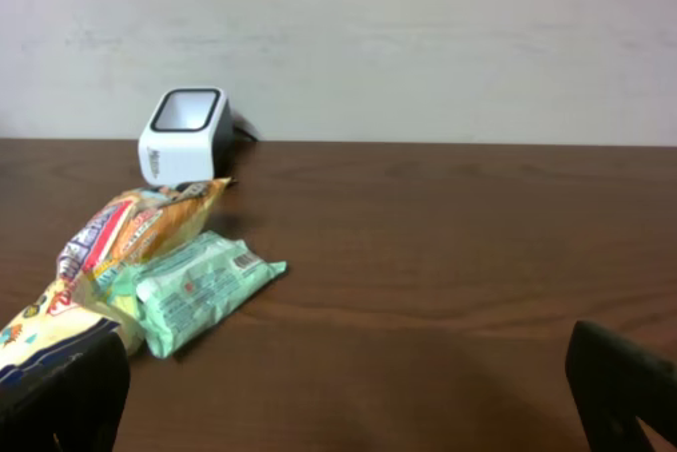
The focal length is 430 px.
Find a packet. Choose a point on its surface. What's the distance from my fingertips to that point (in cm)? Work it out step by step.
Where the fingertips would meet: at (337, 368), depth ≈ 9.5 cm
Packet: at (191, 285), depth ≈ 31.2 cm
Forward = object depth - fingertip depth = 31.2 - 9.5 = 21.7 cm
Right of the fingertips ≈ -10.5 cm
Down from the fingertips ≈ 2.0 cm
Total distance = sqrt(forward^2 + right^2 + down^2) = sqrt(21.7^2 + (-10.5)^2 + 2.0^2) = 24.2 cm
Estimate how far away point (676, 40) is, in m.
0.512
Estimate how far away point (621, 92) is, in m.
0.548
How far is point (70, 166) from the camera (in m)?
0.570
